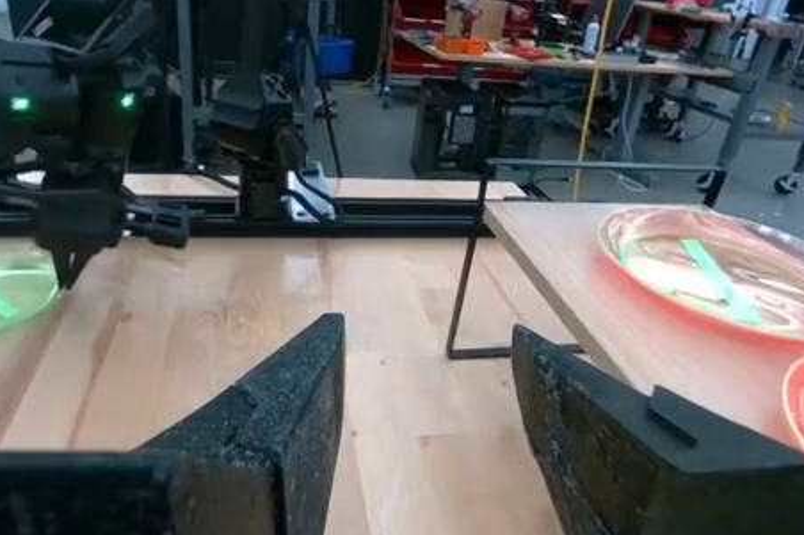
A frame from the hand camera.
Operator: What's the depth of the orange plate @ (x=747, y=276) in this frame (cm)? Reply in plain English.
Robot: The depth is 34.1 cm.
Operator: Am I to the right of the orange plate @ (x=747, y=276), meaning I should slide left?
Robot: No
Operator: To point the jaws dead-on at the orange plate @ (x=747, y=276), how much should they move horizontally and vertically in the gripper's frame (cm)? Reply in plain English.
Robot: Shift 22.0 cm right and 8.8 cm down.
